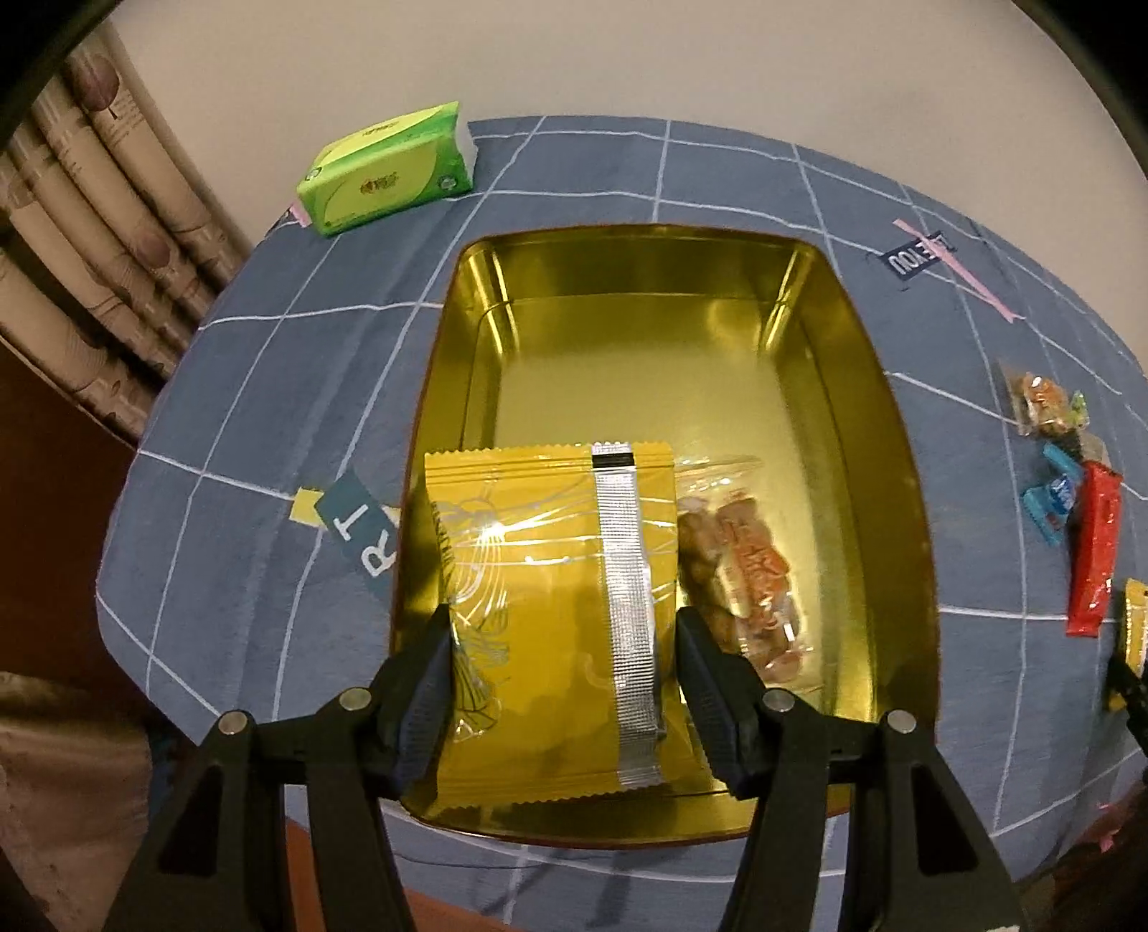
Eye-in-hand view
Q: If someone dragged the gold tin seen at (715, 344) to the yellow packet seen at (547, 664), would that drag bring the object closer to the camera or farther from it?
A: Closer
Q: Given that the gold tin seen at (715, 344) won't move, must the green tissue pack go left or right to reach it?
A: Right
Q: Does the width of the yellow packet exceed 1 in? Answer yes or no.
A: Yes
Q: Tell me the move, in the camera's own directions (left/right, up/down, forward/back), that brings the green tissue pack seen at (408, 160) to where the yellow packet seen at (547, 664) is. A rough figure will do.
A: Right 4 in, down 11 in, back 5 in
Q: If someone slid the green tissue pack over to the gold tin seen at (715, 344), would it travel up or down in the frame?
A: Down
